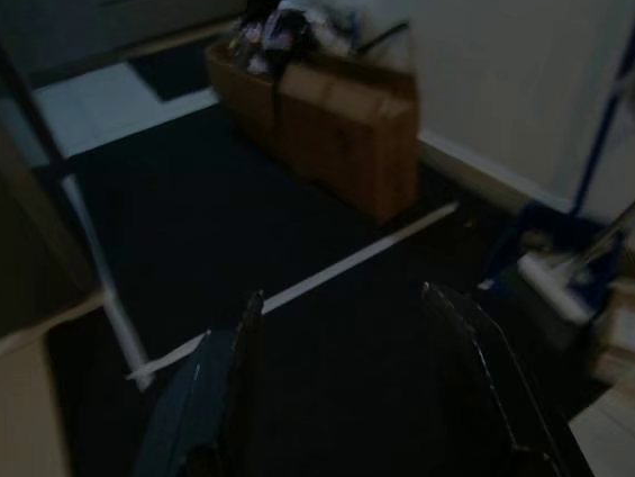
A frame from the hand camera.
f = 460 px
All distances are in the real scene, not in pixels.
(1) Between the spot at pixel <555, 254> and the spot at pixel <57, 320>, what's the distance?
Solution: 119.3 centimetres.
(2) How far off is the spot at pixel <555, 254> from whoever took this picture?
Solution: 106.2 centimetres.
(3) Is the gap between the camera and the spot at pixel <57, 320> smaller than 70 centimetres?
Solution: No.
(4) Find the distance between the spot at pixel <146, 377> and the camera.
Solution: 95.9 centimetres.
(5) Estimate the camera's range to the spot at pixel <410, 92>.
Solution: 111.1 centimetres.
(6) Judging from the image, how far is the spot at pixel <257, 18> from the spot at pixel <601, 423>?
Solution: 135.9 centimetres.
